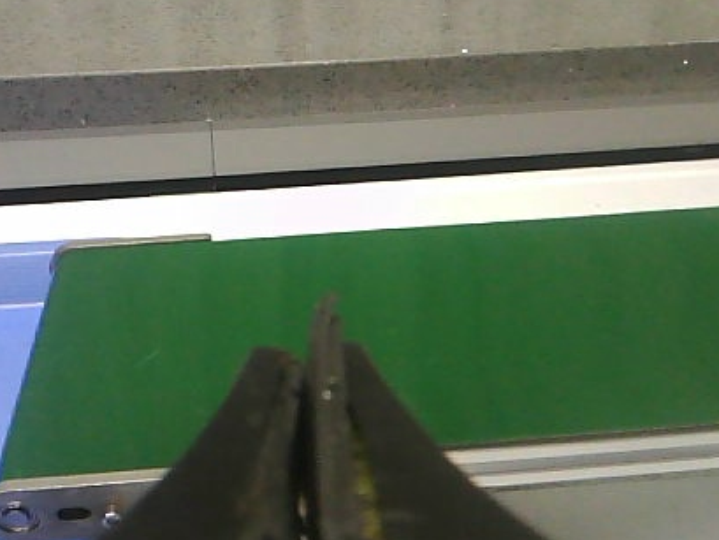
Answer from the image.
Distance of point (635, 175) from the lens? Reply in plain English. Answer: It's roughly 63.5 cm from the lens.
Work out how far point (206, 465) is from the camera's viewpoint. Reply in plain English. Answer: The depth is 8.4 cm.
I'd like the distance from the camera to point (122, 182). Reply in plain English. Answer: I'd say 60.4 cm.
